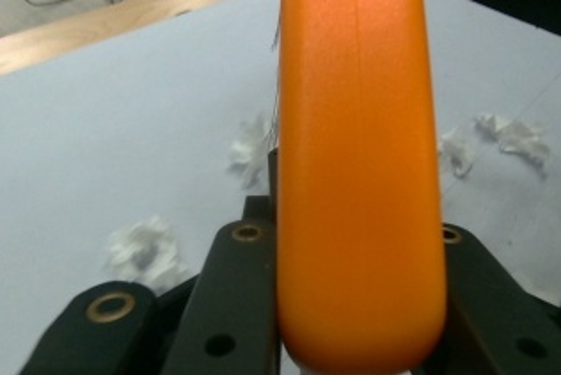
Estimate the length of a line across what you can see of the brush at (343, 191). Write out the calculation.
Physical size ≈ 2.9 cm
Endpoints: (277, 191), (439, 191)
Apparent size = 439 - 277 = 162 px
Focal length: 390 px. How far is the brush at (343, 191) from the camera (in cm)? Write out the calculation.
Distance from the camera = focal length · physical size / apparent size = 390 · 2.9 / 162 = 7.0 cm
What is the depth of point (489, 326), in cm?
5.9
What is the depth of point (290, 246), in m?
0.07
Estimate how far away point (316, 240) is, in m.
0.07
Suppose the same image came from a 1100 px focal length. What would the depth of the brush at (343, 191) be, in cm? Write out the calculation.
Distance from the camera = focal length · physical size / apparent size = 1100 · 2.9 / 162 = 19.7 cm
